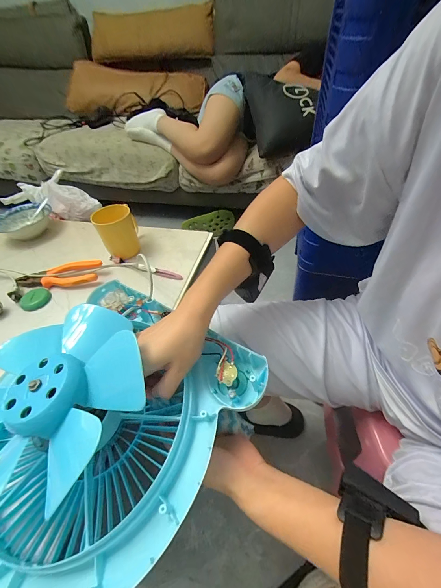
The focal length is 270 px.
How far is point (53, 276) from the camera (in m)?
0.569
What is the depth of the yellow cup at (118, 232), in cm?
62.4
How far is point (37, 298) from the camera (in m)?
0.550
